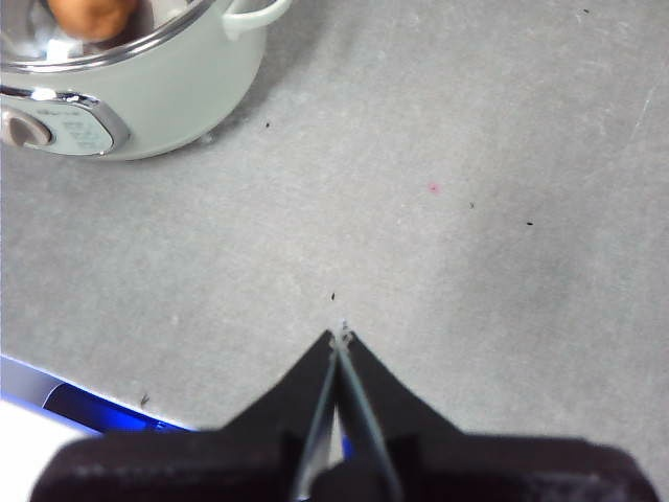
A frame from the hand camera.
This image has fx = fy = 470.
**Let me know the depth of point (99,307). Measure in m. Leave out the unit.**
0.374

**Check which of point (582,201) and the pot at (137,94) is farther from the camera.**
point (582,201)

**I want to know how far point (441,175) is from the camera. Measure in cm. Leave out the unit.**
42.8

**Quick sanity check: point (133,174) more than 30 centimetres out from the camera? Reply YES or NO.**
YES

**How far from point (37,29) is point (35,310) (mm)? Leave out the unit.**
207

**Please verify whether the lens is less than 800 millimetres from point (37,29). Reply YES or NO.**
YES

